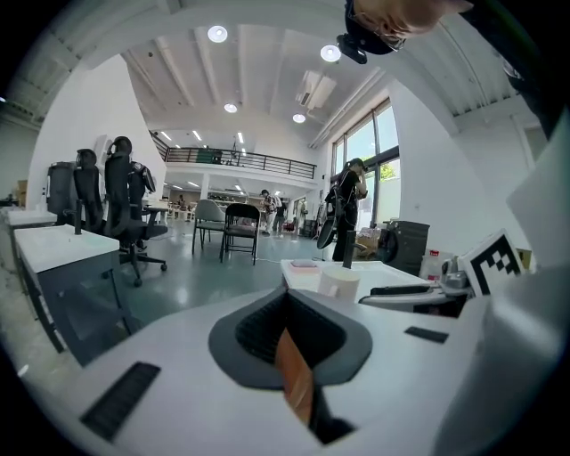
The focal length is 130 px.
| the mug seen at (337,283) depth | 23 centimeters |
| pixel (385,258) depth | 165 centimeters |
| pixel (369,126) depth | 330 centimeters |
